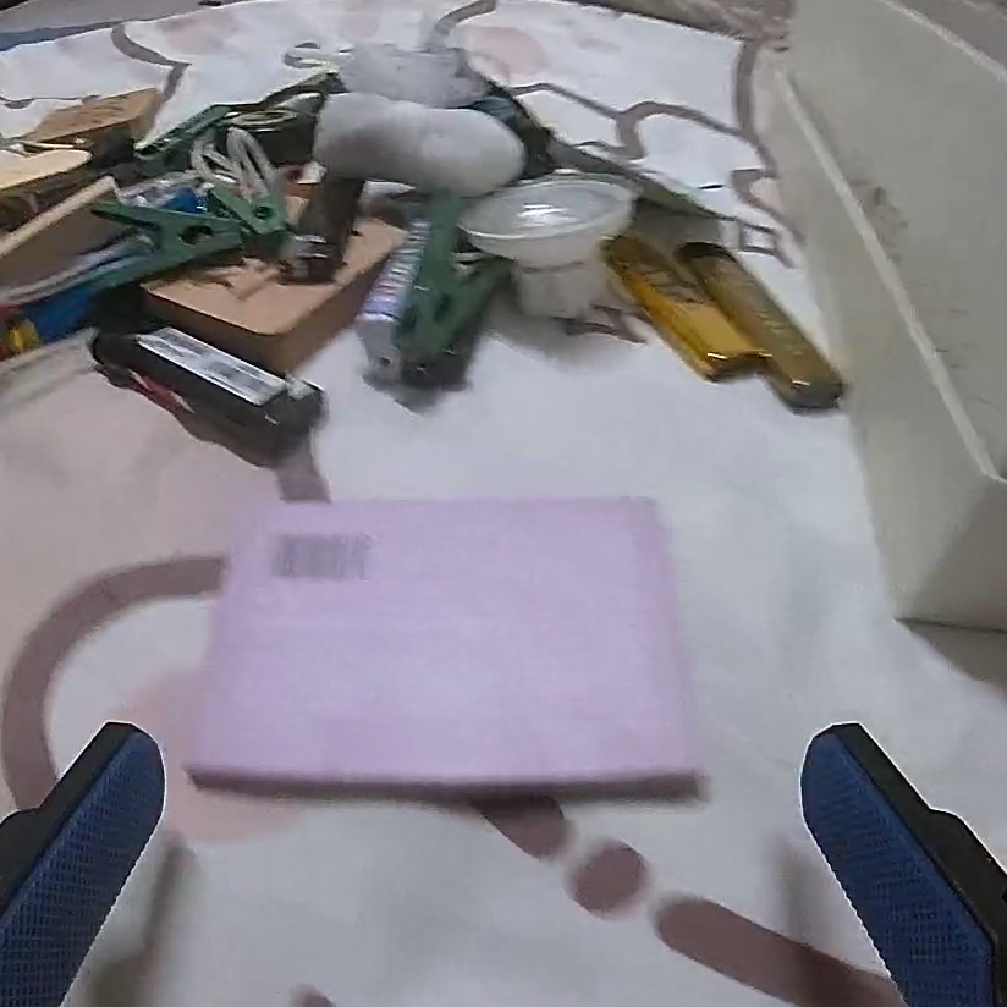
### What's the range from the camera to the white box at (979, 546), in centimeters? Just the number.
14.2

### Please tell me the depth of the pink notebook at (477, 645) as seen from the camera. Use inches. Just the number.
5.6

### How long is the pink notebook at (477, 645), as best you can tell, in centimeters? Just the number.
9.3

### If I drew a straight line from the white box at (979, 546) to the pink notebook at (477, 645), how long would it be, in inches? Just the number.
4.4

